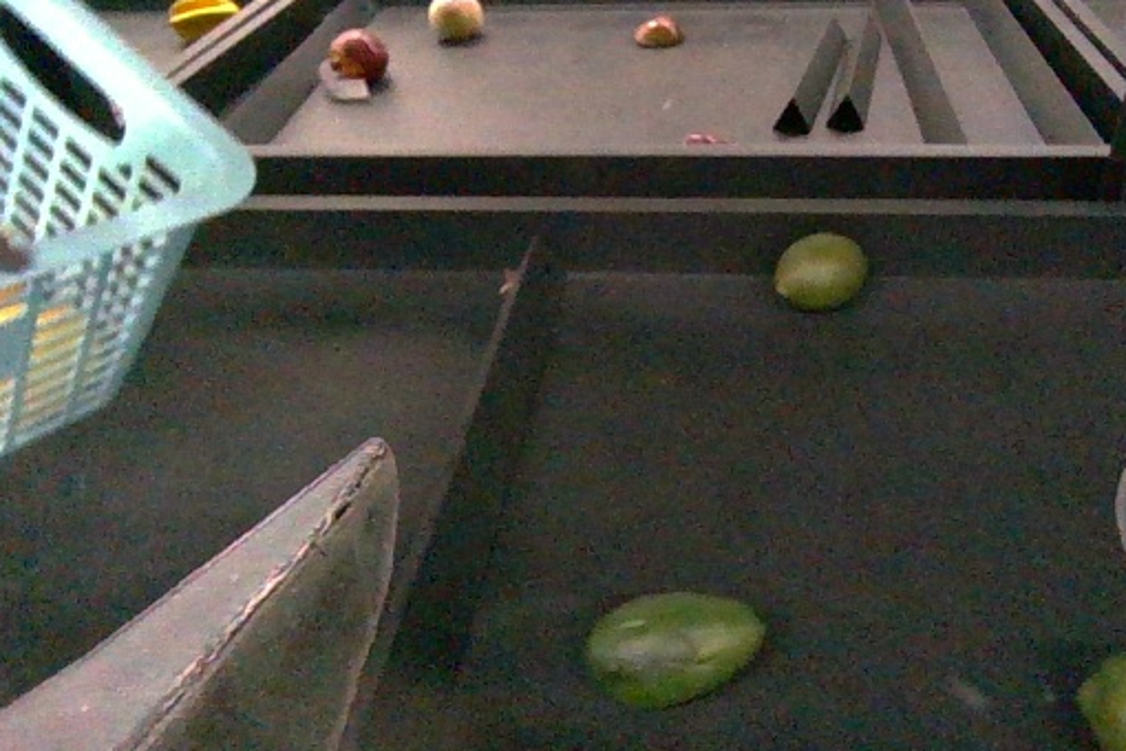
The lemon at x=824, y=268 has a width of 3 in.
Measured in 3D, the distance from the lemon at x=824, y=268 to the basket at x=102, y=168 is 21 in.
Judging by eye, the lemon at x=824, y=268 is 31 in from the camera.
